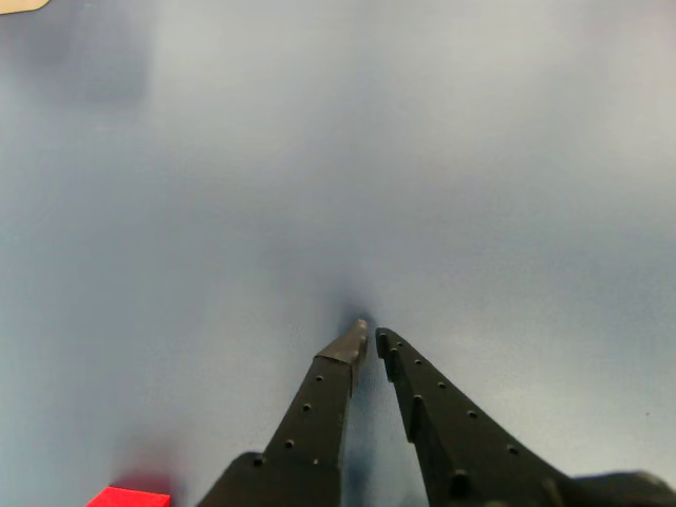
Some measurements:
As far as I can tell, the point at x=620, y=200 is 14.7 centimetres from the camera.
The point at x=542, y=175 appears at a camera distance of 14.8 centimetres.
From the lens, the point at x=486, y=194 is about 14.7 centimetres away.
The point at x=118, y=158 is at a depth of 14.8 centimetres.
From the lens, the point at x=204, y=182 is about 14.7 centimetres away.
From the point at x=204, y=182 to the point at x=365, y=264 it is 5.7 centimetres.
Seen from the camera, the point at x=365, y=264 lies at a depth of 14.5 centimetres.
